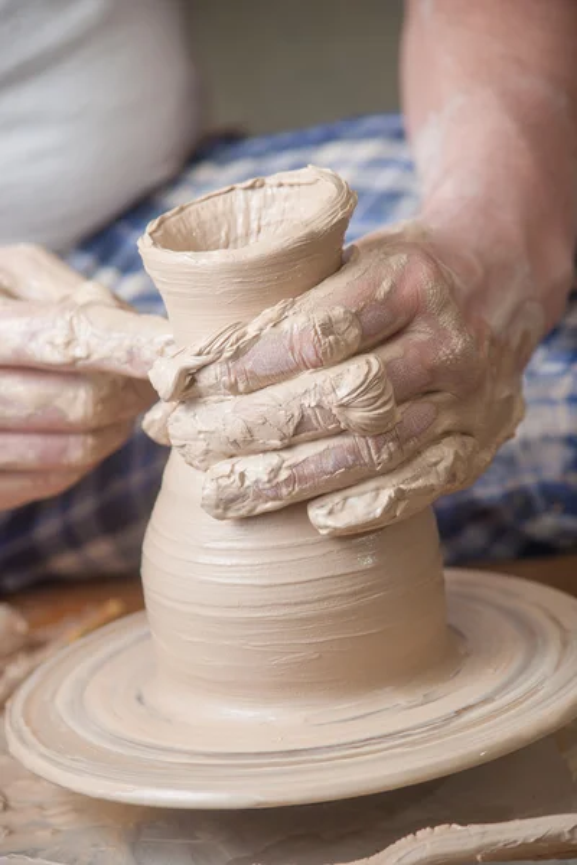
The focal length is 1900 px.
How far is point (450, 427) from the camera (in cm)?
76.6
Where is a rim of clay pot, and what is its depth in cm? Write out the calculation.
Pixel: (263, 244)
Edges: (139, 247), (355, 195)
Size in pixels = sqrt((355 - 139)**2 + (247 - 195)**2) = 222 px
Physical size ~ 8.7 cm
Distance from the camera = focal length * physical size / size in pixels = 1900 * 8.7 / 222 = 74.5 cm
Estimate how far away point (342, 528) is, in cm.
74.0
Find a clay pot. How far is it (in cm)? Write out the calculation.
Pixel: (274, 562)
Edges: (235, 186), (300, 701)
Size in pixels = sqrt((300 - 235)**2 + (701 - 186)**2) = 519 px
Physical size ~ 20.8 cm
Distance from the camera = focal length * physical size / size in pixels = 1900 * 20.8 / 519 = 76.1 cm
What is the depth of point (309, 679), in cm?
76.3
